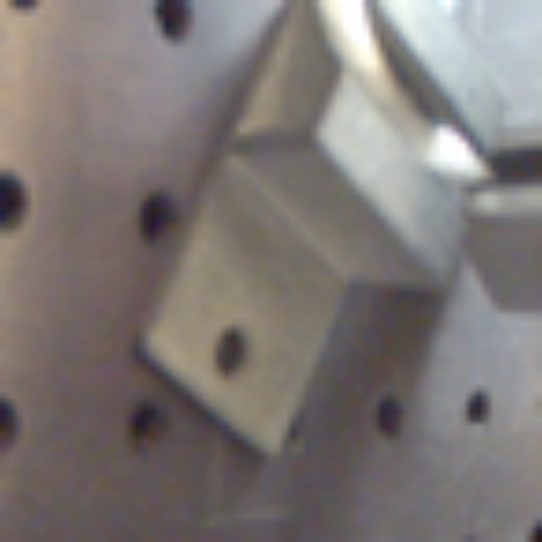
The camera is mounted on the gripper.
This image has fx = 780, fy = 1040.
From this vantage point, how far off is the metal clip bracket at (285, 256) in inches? Approx. 5.0 inches
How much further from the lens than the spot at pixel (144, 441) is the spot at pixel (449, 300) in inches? Approx. 1.0 inches
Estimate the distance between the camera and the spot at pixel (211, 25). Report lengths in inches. Approx. 4.8 inches
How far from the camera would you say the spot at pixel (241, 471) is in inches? Approx. 5.1 inches
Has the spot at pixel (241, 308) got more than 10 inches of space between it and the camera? No
